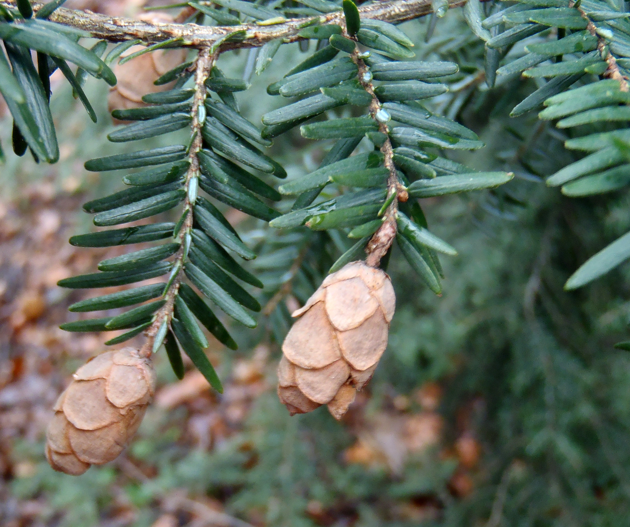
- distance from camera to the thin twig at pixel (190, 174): 7.9 centimetres
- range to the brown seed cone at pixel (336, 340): 6.7 centimetres
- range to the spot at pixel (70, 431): 7.2 centimetres
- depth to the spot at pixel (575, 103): 6.5 centimetres
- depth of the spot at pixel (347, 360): 6.7 centimetres
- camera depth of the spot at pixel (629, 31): 7.4 centimetres
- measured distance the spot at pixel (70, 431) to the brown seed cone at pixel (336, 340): 3.3 centimetres
